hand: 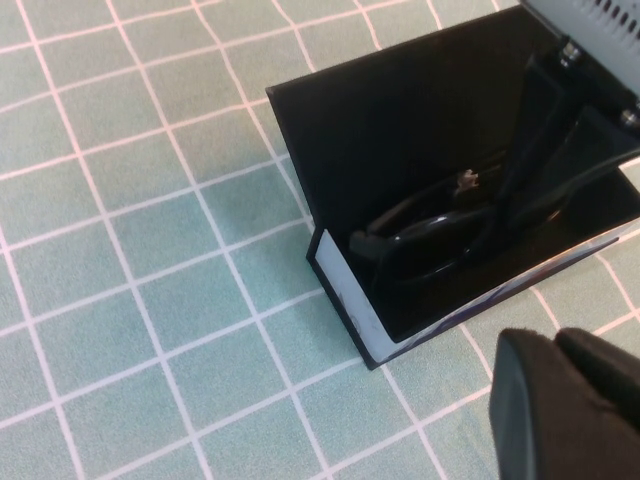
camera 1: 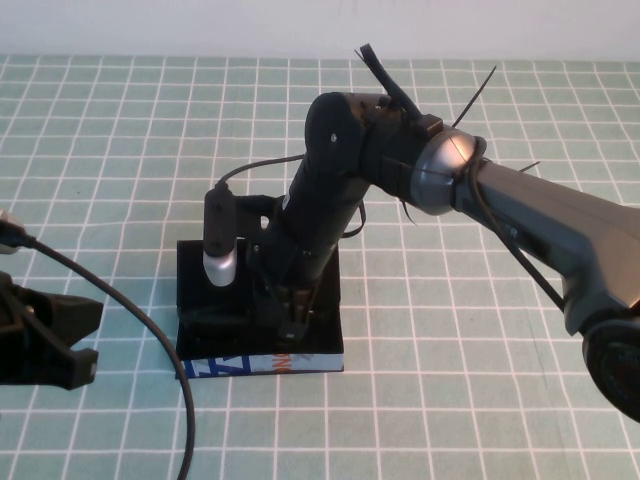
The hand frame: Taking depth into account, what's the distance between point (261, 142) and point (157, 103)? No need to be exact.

About 6 centimeters.

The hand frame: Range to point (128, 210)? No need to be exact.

About 31 centimeters.

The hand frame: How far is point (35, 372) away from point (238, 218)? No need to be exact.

About 12 centimeters.

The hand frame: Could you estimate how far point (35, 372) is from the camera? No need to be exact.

About 27 centimeters.

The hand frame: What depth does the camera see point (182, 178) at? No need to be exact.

About 32 centimeters.

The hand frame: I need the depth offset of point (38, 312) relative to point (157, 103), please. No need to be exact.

About -6 centimeters.

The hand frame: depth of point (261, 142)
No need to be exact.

About 34 centimeters.

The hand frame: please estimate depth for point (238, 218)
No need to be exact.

About 32 centimeters.

